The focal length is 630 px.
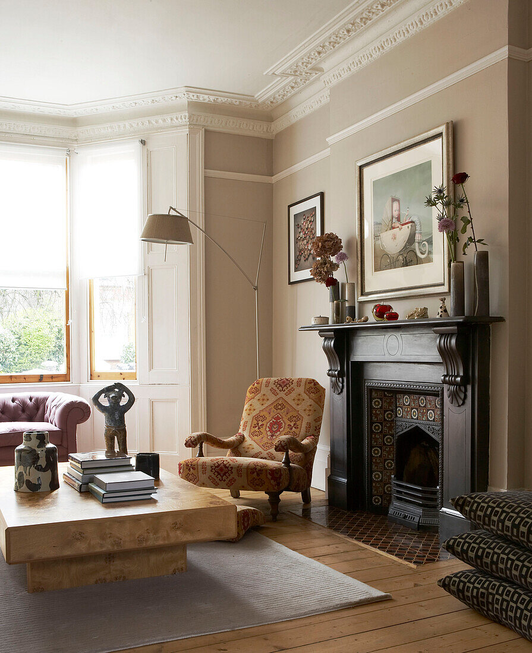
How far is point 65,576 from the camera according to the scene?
8.54ft

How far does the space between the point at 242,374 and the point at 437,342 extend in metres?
2.64

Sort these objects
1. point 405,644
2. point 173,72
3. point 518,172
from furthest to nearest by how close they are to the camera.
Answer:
1. point 173,72
2. point 518,172
3. point 405,644

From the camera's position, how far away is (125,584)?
2896 millimetres

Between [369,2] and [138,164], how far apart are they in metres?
2.65

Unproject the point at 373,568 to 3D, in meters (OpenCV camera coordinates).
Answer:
(0.53, 1.20, 3.12)

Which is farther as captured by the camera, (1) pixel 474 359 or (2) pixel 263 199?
(2) pixel 263 199

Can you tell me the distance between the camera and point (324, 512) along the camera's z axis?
14.1 ft

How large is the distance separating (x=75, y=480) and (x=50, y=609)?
623mm

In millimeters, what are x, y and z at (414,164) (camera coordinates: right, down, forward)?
(917, -1003, 3893)

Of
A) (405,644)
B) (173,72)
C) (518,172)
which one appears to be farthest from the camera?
(173,72)

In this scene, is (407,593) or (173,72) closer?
(407,593)

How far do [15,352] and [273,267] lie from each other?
252 centimetres

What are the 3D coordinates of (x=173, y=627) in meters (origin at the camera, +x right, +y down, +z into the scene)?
(-0.35, 1.15, 2.41)

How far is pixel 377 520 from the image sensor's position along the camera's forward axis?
407cm

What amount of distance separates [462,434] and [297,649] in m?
1.59

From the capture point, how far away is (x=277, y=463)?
4.12 metres

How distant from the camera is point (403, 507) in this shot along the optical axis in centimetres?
400

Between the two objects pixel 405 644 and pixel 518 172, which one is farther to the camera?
pixel 518 172

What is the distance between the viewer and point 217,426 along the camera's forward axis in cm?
569

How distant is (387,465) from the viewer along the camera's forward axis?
429 centimetres

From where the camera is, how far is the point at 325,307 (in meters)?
5.08

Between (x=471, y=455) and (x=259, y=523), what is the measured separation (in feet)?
4.27
